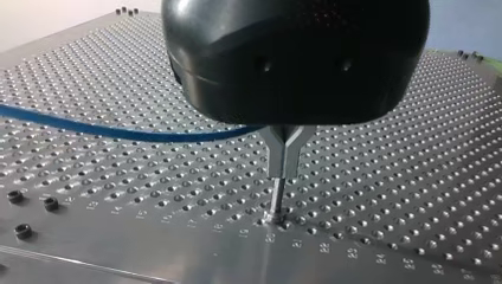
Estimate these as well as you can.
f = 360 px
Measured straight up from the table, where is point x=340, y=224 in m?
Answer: 0.000 m
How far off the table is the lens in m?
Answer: 0.194 m
